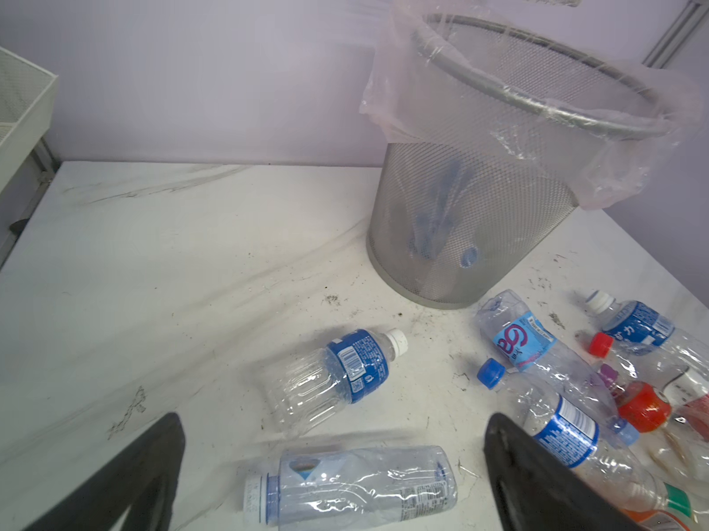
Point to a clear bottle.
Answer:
(352,482)

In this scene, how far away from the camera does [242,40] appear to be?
459mm

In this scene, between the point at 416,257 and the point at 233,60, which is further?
the point at 233,60

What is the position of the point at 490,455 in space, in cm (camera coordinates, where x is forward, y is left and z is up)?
(9.7, -4.2, -5.6)

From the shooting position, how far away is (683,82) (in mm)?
314

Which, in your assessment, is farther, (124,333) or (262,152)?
(262,152)

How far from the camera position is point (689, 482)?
378mm

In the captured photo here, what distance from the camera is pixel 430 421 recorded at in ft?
1.16

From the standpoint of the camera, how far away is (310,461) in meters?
0.28

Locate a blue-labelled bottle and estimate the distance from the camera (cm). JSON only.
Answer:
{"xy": [334, 372], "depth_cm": 31.5}

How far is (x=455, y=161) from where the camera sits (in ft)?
0.96

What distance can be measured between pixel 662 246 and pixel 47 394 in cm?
109.0

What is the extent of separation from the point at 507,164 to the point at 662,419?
13.65 inches

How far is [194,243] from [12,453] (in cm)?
27.1

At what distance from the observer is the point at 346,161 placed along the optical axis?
666 mm

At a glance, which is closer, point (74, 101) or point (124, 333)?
point (124, 333)

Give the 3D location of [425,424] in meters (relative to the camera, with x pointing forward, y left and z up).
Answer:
(0.348, -0.079, -0.169)

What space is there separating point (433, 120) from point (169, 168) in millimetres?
473

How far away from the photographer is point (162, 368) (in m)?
0.32
